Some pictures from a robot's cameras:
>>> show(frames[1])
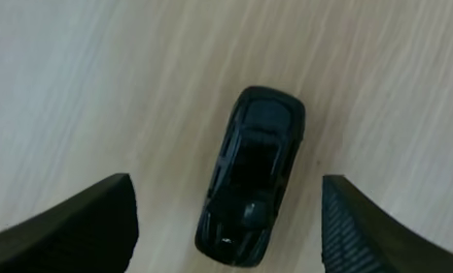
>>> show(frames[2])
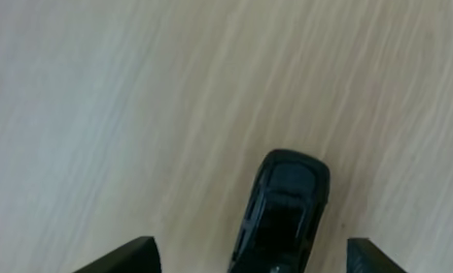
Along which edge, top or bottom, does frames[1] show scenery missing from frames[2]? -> bottom
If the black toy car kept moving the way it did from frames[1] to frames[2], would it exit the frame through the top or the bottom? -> the bottom
